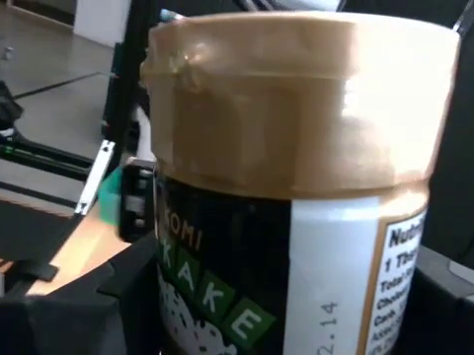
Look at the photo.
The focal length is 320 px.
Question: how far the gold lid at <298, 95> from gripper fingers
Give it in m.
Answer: 0.066

